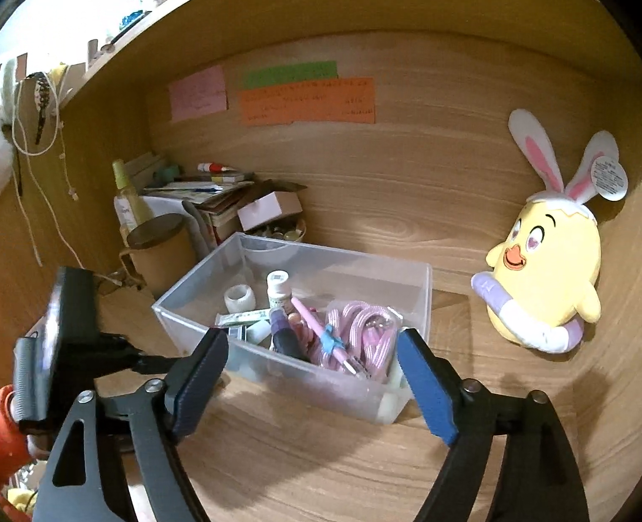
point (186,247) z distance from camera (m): 0.324
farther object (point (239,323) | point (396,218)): point (396,218)
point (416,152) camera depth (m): 0.310
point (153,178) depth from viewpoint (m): 0.414
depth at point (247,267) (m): 0.374
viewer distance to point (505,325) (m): 0.206
